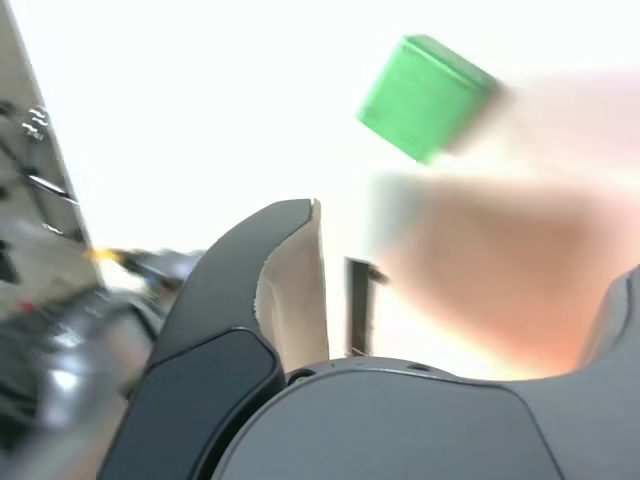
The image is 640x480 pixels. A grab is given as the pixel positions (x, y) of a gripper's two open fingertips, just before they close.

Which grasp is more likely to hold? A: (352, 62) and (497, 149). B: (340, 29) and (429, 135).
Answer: A

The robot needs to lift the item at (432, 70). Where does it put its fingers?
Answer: [[375, 56], [485, 132]]

